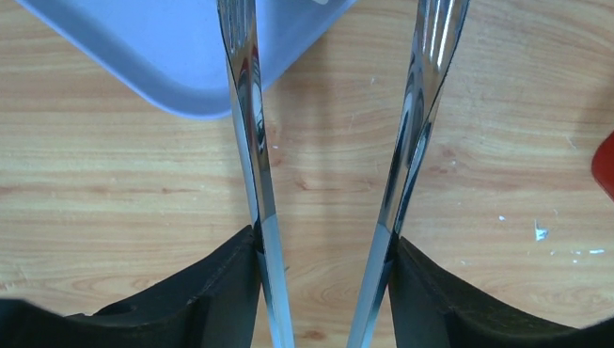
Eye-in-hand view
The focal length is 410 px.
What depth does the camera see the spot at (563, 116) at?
18.9 cm.
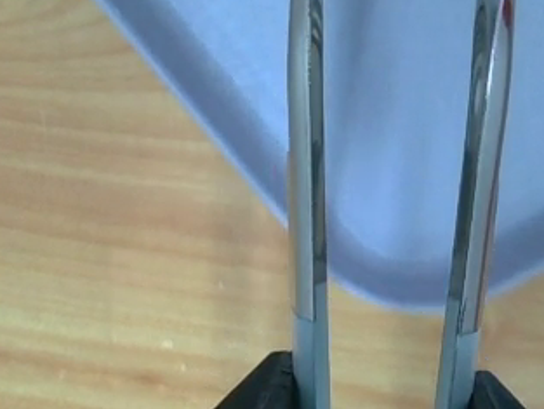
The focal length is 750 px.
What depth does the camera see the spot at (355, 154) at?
19.7 cm.
